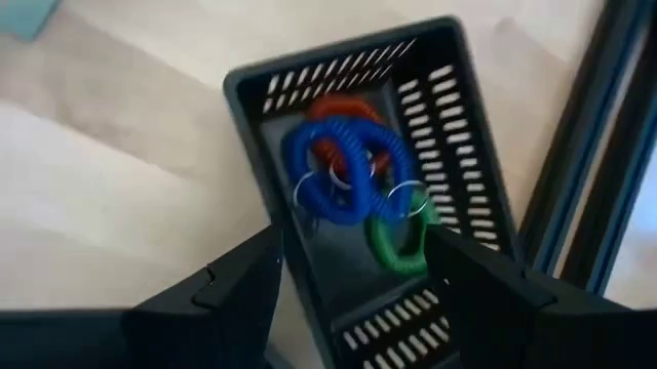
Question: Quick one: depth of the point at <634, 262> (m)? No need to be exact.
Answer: About 0.28 metres.

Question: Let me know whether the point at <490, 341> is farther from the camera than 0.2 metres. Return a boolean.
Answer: False

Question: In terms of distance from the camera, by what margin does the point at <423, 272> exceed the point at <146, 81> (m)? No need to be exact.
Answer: About 0.05 metres.

